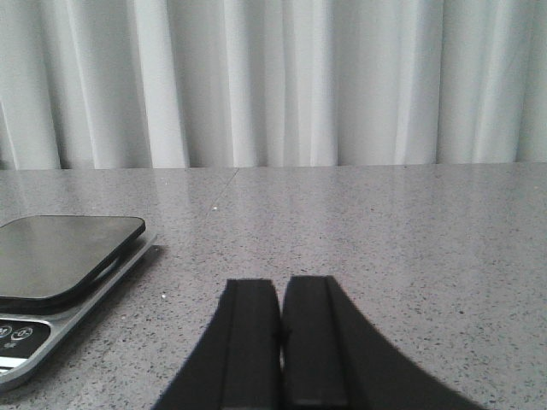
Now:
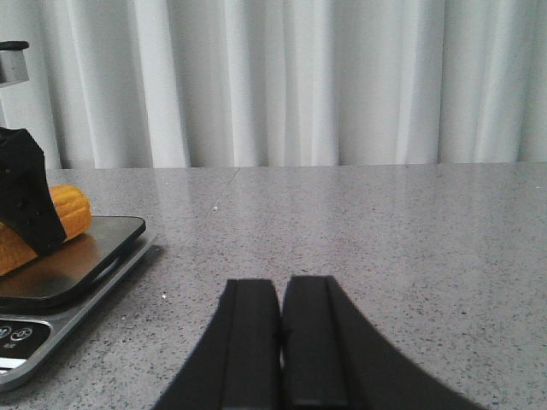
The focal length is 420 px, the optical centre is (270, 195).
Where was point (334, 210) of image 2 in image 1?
[333, 210]
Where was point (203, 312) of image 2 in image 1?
[203, 311]
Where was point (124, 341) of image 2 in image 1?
[124, 340]
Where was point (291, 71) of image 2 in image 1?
[291, 71]
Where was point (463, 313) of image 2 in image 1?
[461, 312]
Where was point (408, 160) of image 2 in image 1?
[407, 160]
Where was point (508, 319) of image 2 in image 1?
[505, 318]
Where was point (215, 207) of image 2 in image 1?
[215, 207]
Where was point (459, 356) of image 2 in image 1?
[457, 355]
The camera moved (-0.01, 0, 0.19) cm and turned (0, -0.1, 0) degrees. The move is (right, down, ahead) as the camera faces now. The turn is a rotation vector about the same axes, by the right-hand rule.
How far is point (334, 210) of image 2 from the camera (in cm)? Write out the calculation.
In image 1: (333, 210)
Lens distortion: small
Without the rotation = (333, 210) rotated by (0, 0.1, 0) degrees = (334, 210)
Disparity in x = 334 - 334 = 0 px, too small to triangulate
Depth ≈ 51.5 cm
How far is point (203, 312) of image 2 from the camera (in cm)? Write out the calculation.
In image 1: (203, 311)
Lens distortion: small
Without the rotation = (203, 311) rotated by (0, 0.1, 0) degrees = (204, 311)
Disparity in x = 204 - 203 = 1 px, too small to triangulate
Depth ≈ 32.5 cm
